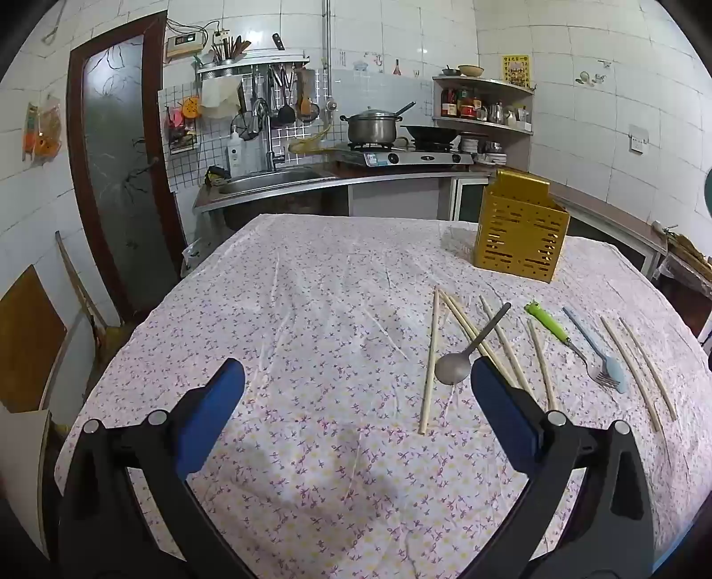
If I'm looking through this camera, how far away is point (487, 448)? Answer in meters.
Point (487, 448) sits about 0.182 m away.
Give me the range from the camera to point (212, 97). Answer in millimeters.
929 mm or so.
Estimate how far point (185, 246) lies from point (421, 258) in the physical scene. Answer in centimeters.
Approximately 145.2 cm.
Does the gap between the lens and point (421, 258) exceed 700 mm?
no
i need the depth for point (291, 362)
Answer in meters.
It's roughly 0.271 m from the lens.
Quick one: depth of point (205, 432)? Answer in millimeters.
Roughly 69 mm from the viewpoint.
